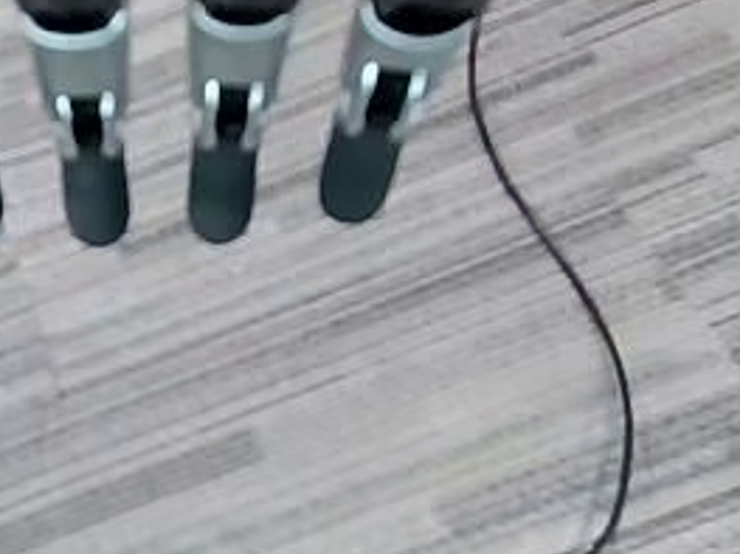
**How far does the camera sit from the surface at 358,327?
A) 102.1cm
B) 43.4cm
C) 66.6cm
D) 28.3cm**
C

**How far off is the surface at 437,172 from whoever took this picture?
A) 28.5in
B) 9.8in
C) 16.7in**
A

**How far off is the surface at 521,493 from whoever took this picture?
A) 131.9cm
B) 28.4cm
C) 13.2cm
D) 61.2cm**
D

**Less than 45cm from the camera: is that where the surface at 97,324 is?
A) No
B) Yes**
A

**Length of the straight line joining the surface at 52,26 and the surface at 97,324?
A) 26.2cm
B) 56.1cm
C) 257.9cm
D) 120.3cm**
B

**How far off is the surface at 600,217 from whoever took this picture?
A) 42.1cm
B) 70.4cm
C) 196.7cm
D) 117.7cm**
B

